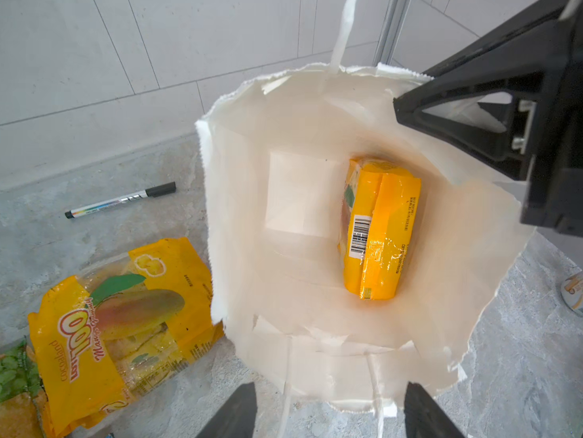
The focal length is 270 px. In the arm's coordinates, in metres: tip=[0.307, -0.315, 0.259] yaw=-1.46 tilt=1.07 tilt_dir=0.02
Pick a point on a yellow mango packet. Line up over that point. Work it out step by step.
Yellow mango packet: at (119, 328)
Where the gripper would land: (290, 426)
Offset right in the picture ≈ -0.177 m
Offset up in the picture ≈ 0.074 m
Picture right, in the arm's axes = (cos(yaw), sin(yaw)) = (cos(-1.46), sin(-1.46)) = (0.111, -0.994)
Picture up, in the arm's axes = (-sin(yaw), cos(yaw)) = (0.994, 0.111)
Move = offset right × picture right + offset up × picture up = -0.177 × (0.111, -0.994) + 0.074 × (0.994, 0.111) = (0.054, 0.184) m
New position = tip + move = (0.307, -0.315) + (0.054, 0.184) = (0.361, -0.131) m
Length of the move = √(0.054² + 0.184²) = 0.192 m
Lined up already (within 0.02 m)? 0.192 ≥ 0.02, so no
